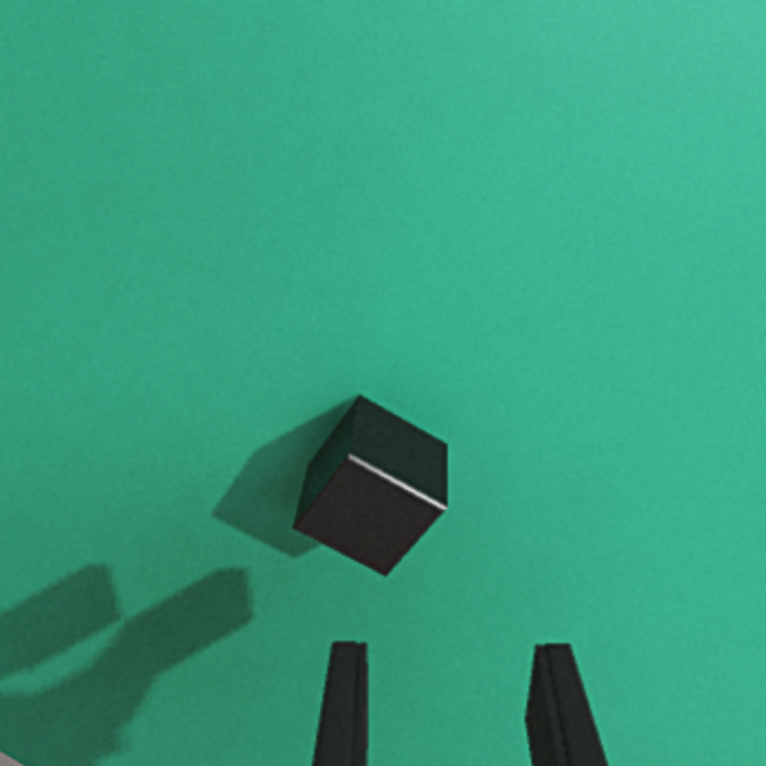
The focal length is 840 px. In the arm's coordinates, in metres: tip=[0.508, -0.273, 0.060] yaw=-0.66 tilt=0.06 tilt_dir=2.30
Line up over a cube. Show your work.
Cube: at (374, 488)
Spot straight below the gripper: (450, 449)
Gap right in the image ≈ -0.016 m
Gap up in the image ≈ 0.006 m (as if seen from straight overhead; perspective puts the point's pixel below the landing spot)
Image right, in the arm's axes = (cos(yaw), sin(yaw)) = (cos(-0.66), sin(-0.66)) = (0.790, -0.613)
Image up, in the arm's axes = (-sin(yaw), cos(yaw)) = (0.613, 0.790)
Move = gap right × image right + gap up × image up = -0.016 × (0.790, -0.613) + 0.006 × (0.613, 0.790) = (-0.009, 0.015) m
New position = tip + move = (0.508, -0.273) + (-0.009, 0.015) = (0.499, -0.258) m
Length of the move = √((-0.009)² + 0.015²) = 0.017 m
Already lined up (within 0.02 m)? 0.017 < 0.02, so yes
